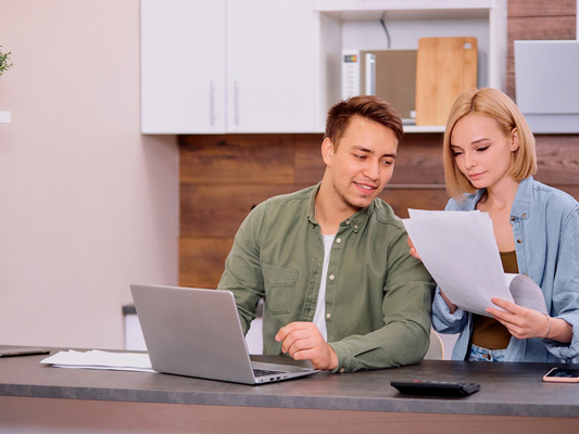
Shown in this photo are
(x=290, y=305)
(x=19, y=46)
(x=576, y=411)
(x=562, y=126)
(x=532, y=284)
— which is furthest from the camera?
(x=562, y=126)

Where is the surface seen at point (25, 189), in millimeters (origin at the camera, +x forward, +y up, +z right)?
(2700, 90, -855)

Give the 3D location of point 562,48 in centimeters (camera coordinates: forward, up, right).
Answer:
(313, 64, 103)

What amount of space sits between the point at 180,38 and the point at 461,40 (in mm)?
1150

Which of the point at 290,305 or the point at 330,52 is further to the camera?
the point at 330,52

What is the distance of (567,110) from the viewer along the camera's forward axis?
126 inches

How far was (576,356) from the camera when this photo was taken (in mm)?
1847

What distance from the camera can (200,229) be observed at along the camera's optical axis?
12.7ft

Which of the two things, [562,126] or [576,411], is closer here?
[576,411]

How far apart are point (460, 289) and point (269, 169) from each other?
210 centimetres

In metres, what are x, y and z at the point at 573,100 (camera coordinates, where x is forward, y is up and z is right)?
(3.19, 0.45, 1.09)

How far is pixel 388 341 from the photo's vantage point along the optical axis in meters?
1.80

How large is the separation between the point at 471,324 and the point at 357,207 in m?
0.41

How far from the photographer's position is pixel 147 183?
3.54 metres

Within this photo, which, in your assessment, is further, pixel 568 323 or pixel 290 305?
pixel 290 305

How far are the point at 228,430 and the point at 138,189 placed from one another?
75.4 inches

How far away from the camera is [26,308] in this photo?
272cm

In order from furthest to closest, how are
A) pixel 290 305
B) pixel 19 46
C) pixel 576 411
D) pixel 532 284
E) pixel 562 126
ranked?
pixel 562 126 → pixel 19 46 → pixel 290 305 → pixel 532 284 → pixel 576 411

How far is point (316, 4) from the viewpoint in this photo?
333cm

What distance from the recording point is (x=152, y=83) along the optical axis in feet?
11.5

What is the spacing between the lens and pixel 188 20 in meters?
3.45

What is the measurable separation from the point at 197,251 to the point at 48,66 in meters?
1.32

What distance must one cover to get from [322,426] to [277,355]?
1.39ft
